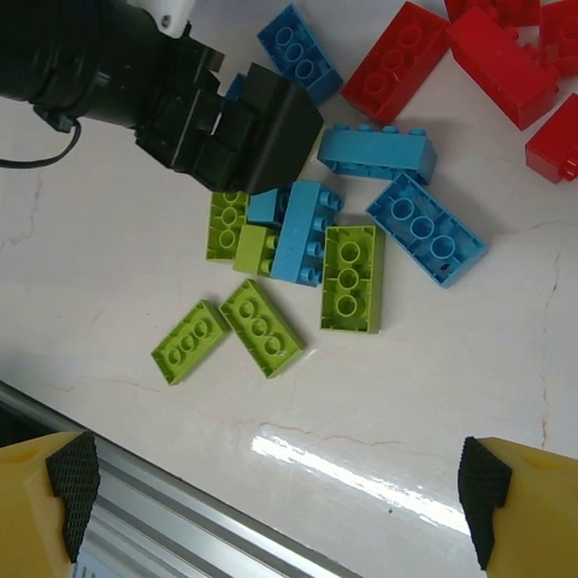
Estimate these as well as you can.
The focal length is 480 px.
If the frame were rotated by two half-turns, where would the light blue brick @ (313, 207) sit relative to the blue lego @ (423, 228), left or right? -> left
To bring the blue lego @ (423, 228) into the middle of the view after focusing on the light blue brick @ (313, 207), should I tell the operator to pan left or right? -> right
